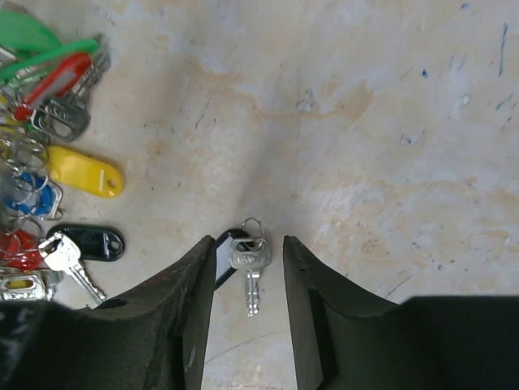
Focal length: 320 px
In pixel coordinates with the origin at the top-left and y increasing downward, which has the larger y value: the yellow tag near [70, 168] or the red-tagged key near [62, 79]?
the yellow tag
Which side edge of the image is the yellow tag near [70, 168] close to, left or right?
left
